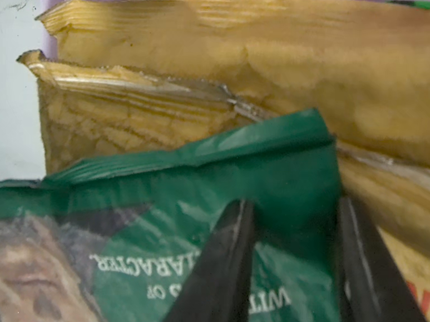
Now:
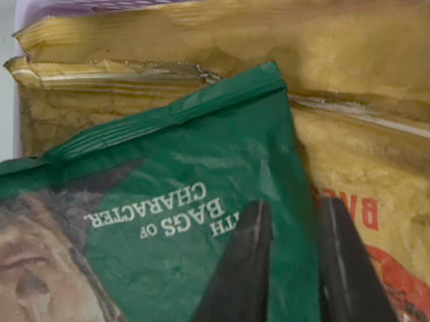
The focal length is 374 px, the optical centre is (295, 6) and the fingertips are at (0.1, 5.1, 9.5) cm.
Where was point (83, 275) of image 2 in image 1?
[93, 313]
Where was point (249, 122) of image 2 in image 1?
[280, 185]
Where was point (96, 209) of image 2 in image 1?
[100, 252]
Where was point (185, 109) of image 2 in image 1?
[198, 155]
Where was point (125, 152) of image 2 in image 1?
[132, 190]
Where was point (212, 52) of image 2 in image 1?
[243, 69]
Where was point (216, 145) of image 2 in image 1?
[235, 207]
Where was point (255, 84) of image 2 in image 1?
[290, 134]
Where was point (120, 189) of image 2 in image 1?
[124, 237]
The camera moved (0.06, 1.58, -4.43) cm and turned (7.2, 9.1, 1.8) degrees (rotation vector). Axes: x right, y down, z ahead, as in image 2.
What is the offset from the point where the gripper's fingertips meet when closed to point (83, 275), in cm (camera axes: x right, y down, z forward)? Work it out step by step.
In image 1: (93, 313)
Lens distortion: small
Without the rotation = (93, 313) rotated by (-7.2, -9.1, -1.8) degrees = (-14, 455)
Shift in y = 455 - 275 = 180 px
Pixels from centre = 455 - 6 = 449 px
Depth = (focal length * move down - pixels from centre * move ahead) / shift = (374 * 1.58 - 449 * (-4.43)) / 180 = (590.92 - (-1989.07)) / 180 = 2579.99 / 180 = 14.3 cm
Right of the camera ≈ -8.1 cm
Down from the camera ≈ 9.6 cm
From the fingertips = (right, down, depth) - fingertips = (-8.1, 9.6, 14.3) - (0.1, 5.1, 9.5) = (-8.2, 4.5, 4.8) cm
Would the fingertips close on that exact spot? no
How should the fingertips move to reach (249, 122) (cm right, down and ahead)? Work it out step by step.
In image 1: (280, 185)
Lens distortion: small
Without the rotation = (280, 185) rotated by (-7.2, -9.1, -1.8) degrees = (223, 252)
Shift in y = 252 - 122 = 130 px
Pixels from centre = 252 - 6 = 246 px
Depth = (focal length * move down - pixels from centre * move ahead) / shift = (374 * 1.58 - 246 * (-4.43)) / 130 = (590.92 - (-1089.78)) / 130 = 1680.7 / 130 = 12.9 cm
Right of the camera ≈ -1.6 cm
Down from the camera ≈ 3.7 cm
From the fingertips = (right, down, depth) - fingertips = (-1.6, 3.7, 12.9) - (0.1, 5.1, 9.5) = (-1.7, -1.4, 3.4) cm
Would the fingertips close on that exact spot? no
